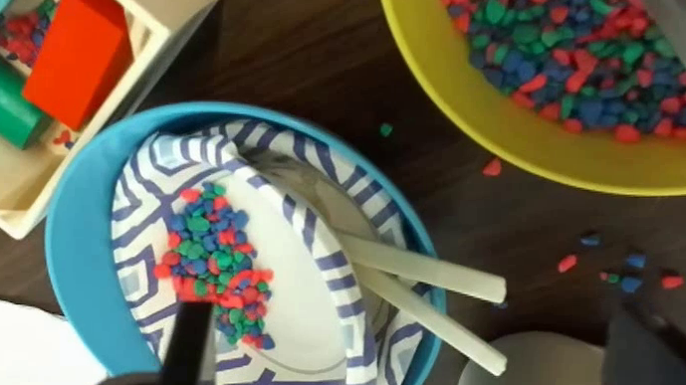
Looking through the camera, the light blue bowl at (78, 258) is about 0.323 m away.
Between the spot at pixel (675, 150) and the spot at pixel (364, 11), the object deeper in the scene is the spot at pixel (364, 11).
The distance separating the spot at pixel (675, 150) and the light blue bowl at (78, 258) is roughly 0.244 m.
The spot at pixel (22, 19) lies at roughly 0.330 m from the camera.
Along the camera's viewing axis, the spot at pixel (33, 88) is 0.313 m out.
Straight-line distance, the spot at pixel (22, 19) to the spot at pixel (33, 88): 0.040 m.
